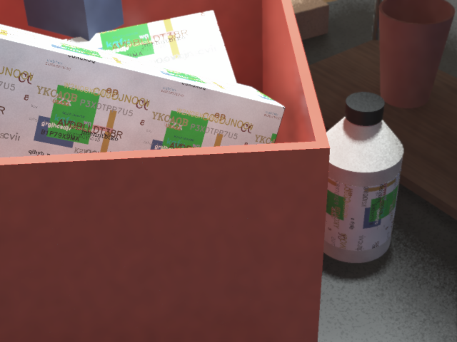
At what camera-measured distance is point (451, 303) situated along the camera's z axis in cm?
55.3

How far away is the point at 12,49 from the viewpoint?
1.283 feet

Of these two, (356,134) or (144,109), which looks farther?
(356,134)

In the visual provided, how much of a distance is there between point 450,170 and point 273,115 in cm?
29.7

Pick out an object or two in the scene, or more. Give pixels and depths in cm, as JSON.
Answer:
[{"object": "bottle", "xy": [361, 182], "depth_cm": 53.9}]

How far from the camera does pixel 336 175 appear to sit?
21.49 inches

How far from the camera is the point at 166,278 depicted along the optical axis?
410 millimetres

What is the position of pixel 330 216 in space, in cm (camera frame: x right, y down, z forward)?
(8.6, 3.8, 57.5)

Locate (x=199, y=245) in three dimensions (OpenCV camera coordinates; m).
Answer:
(-0.017, 0.043, 0.394)

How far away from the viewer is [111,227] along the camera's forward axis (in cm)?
38.4

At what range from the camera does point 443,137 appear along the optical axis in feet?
2.363

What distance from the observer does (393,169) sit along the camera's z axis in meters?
0.541

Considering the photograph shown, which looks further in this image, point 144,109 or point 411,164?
point 411,164

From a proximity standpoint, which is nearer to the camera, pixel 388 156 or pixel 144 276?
pixel 144 276

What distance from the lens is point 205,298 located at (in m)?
0.422

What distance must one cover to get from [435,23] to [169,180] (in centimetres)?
43.9

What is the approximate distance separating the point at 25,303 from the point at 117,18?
1.030ft

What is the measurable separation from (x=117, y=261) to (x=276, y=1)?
264 mm
